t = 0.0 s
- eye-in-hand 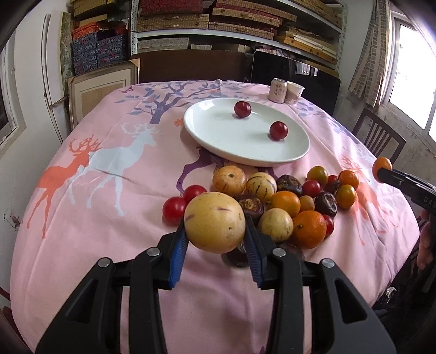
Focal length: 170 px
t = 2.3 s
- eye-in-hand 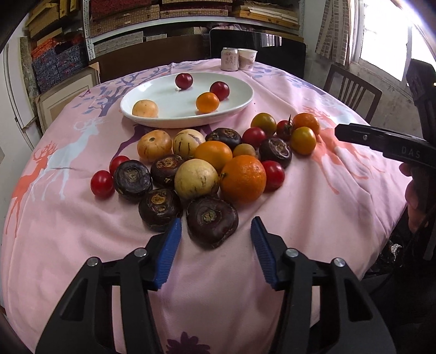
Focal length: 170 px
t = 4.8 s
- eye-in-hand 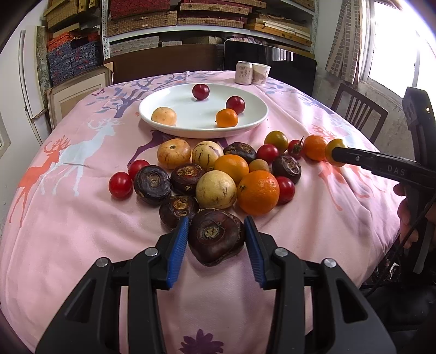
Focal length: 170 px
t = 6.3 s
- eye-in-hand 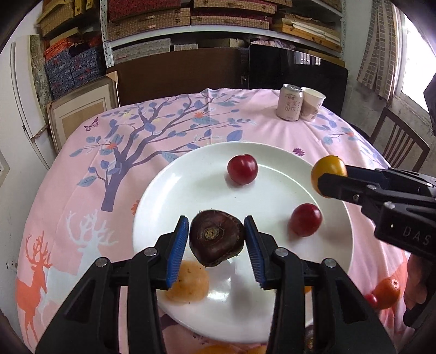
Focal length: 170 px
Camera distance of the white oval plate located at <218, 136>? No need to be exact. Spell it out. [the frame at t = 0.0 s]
Thirty-one centimetres
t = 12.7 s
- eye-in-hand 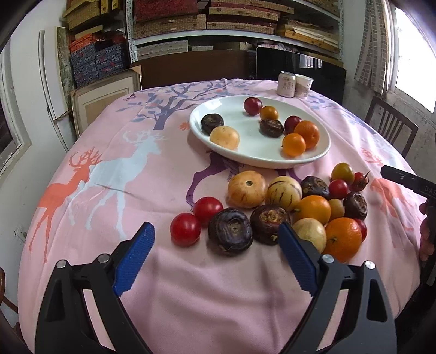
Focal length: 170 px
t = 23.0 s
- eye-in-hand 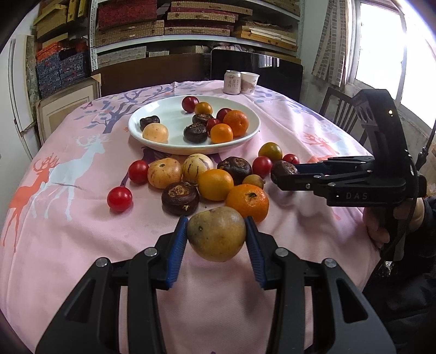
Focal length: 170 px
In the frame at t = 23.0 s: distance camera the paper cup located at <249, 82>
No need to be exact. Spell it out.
Fifty-four centimetres
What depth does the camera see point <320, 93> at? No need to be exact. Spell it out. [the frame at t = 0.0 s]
One hundred twenty centimetres
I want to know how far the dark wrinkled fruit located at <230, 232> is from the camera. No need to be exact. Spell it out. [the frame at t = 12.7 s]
Fourteen centimetres
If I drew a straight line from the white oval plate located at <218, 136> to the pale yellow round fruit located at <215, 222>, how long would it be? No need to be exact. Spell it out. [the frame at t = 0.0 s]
Twenty-four centimetres
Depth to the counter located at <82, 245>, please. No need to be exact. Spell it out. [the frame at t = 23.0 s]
Thirteen centimetres
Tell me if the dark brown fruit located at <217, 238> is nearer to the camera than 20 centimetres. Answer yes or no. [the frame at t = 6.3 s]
Yes
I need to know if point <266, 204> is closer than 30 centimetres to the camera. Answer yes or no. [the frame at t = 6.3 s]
Yes
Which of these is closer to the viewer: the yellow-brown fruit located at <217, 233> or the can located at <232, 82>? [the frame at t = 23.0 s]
The yellow-brown fruit
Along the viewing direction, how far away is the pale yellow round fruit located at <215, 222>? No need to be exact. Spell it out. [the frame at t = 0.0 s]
Nine centimetres
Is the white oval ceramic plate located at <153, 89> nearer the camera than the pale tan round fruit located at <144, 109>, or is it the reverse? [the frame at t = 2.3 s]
The pale tan round fruit
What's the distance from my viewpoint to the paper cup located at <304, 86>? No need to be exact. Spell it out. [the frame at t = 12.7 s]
Forty-seven centimetres
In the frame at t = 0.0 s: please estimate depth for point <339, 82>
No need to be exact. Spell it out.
One hundred eleven centimetres
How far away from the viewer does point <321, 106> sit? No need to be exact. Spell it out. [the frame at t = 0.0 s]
One hundred twenty-eight centimetres
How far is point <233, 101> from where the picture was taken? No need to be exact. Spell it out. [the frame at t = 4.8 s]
Thirty centimetres
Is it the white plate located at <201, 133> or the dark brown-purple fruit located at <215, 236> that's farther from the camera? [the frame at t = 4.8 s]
The white plate
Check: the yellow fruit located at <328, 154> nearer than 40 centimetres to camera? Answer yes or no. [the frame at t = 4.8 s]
Yes
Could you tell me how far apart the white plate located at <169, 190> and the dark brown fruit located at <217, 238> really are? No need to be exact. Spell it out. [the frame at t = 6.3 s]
Twelve centimetres
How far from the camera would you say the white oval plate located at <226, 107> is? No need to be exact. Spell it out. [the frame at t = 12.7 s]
Thirty-five centimetres
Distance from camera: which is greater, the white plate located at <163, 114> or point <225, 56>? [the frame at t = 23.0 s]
Point <225, 56>
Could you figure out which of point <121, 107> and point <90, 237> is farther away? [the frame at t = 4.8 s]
Point <121, 107>
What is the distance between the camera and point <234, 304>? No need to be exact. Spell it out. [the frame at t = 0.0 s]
Twelve centimetres
